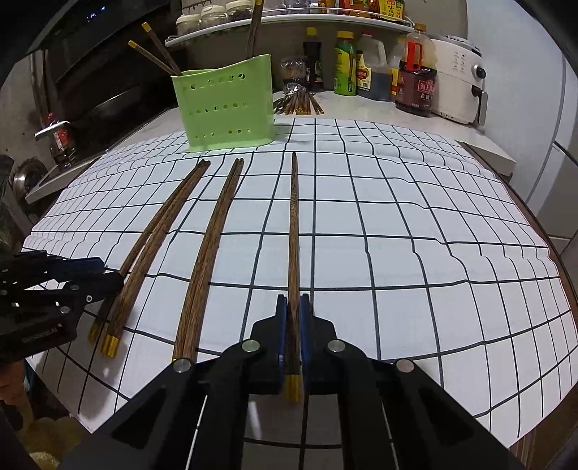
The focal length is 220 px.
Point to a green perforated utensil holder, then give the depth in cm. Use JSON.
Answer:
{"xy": [226, 108], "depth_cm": 25.7}

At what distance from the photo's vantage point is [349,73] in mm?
532

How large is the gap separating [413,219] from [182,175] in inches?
10.68

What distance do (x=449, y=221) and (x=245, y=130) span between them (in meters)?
0.28

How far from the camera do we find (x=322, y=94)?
593 millimetres

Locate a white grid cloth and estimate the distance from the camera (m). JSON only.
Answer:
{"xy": [397, 235], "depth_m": 0.166}

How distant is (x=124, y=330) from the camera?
0.12 metres

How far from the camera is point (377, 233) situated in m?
0.17

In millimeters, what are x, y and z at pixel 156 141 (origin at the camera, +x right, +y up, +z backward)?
(-302, 237, -388)

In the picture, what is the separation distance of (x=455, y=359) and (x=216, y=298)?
160 millimetres

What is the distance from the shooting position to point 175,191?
0.736 feet

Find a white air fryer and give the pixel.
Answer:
(459, 79)

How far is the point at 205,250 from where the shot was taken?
0.533 feet

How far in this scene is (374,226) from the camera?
0.574 ft

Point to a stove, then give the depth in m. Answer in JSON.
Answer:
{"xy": [123, 117], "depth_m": 0.518}

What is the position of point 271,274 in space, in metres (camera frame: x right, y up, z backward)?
(-0.014, -0.018, -0.149)

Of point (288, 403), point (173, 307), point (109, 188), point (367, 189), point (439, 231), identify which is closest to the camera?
point (288, 403)

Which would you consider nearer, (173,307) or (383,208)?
(173,307)

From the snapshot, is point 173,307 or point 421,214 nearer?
point 173,307

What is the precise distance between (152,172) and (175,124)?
325mm

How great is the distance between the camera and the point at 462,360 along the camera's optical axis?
0.09 m
